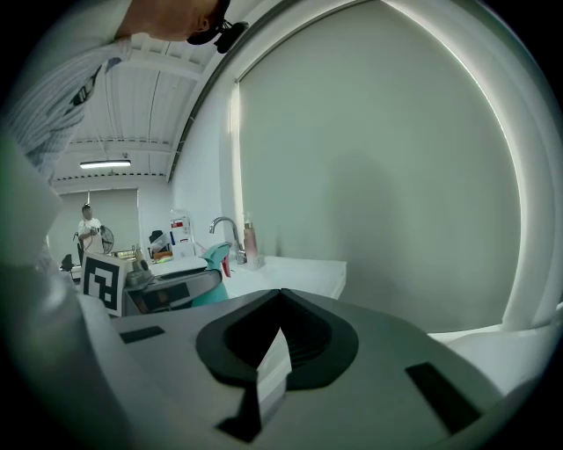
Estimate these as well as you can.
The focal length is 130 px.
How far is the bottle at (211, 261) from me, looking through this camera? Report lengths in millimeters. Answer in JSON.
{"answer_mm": 180}

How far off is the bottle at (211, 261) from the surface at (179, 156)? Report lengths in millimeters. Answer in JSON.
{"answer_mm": 3299}

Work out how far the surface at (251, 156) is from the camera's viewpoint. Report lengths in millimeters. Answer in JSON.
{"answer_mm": 894}

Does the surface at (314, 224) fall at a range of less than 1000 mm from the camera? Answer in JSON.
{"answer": true}

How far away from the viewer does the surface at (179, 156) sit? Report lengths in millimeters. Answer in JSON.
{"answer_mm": 2257}

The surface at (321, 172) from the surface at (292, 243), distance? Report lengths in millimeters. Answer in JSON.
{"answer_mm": 392}

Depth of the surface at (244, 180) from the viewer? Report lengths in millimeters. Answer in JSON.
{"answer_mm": 964}

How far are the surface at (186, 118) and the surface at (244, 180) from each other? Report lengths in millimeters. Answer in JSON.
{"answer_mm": 1769}

